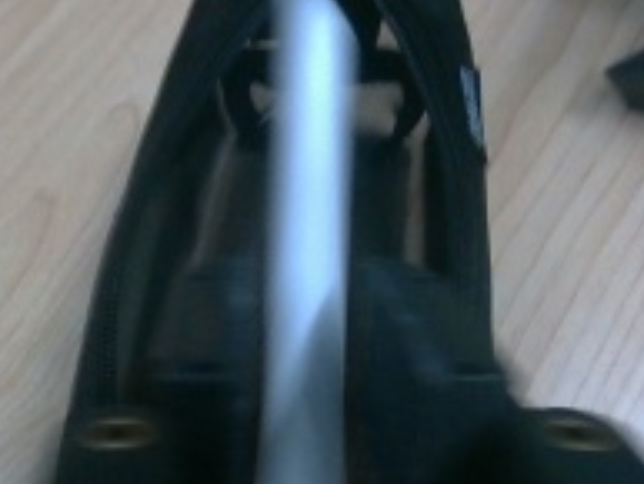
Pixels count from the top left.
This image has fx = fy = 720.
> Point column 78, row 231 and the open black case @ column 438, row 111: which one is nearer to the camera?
The open black case @ column 438, row 111
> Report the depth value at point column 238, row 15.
165 mm
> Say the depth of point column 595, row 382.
193 mm
